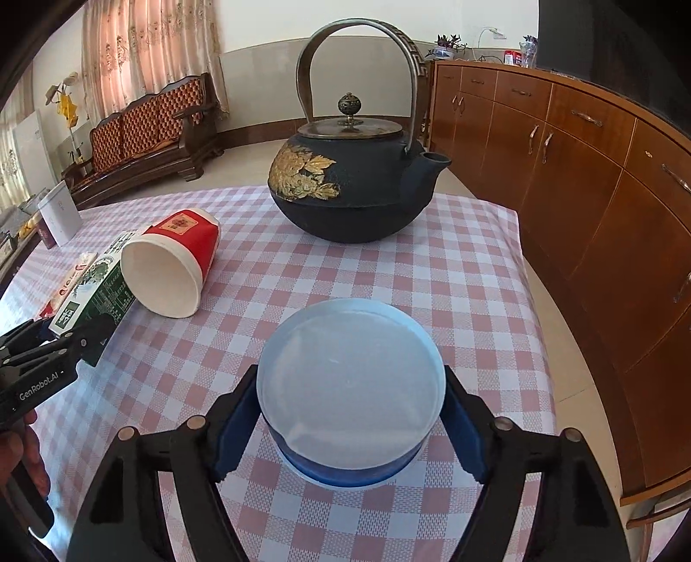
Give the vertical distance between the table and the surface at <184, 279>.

3.0 cm.

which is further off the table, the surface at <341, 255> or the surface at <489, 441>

The surface at <489, 441>.

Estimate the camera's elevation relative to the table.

14.1 cm.

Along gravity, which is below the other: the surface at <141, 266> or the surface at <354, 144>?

The surface at <141, 266>.

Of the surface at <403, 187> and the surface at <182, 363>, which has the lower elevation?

The surface at <182, 363>.

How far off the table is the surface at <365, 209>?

5.0 cm.

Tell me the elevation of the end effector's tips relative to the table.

2.0 cm.

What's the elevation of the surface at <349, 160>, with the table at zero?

8.0 cm.

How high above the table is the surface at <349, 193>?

6.2 cm.

